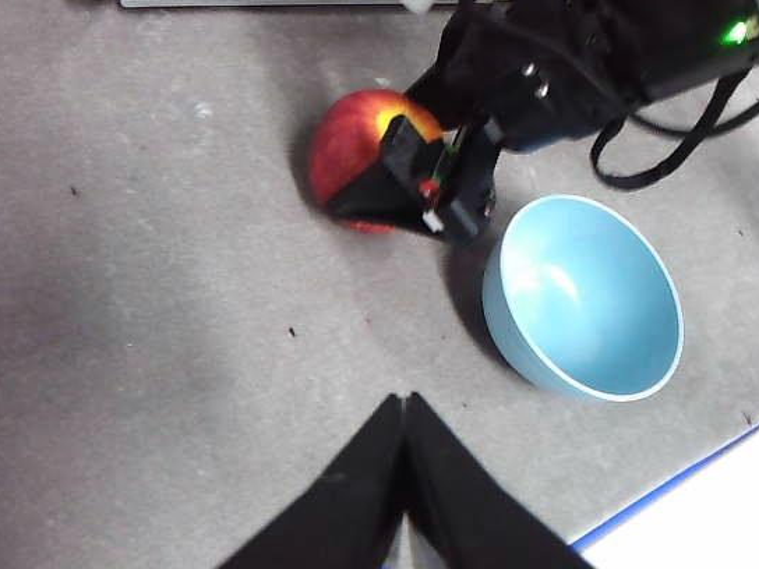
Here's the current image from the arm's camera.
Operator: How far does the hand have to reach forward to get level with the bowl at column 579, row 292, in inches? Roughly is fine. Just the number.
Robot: 11
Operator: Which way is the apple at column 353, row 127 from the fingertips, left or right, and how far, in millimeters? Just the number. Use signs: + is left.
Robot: 27
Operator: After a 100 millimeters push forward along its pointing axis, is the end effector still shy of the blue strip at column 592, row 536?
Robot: Yes.
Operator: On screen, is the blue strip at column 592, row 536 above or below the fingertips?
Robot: Below.
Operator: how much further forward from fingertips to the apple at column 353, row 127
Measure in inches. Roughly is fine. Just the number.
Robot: 9
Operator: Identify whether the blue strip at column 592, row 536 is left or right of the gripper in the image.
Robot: right
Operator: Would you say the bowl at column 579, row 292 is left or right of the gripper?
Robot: right
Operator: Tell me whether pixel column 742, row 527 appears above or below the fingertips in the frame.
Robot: Below.
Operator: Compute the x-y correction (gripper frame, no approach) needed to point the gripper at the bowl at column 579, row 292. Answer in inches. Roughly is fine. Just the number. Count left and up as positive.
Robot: [-4, -4]
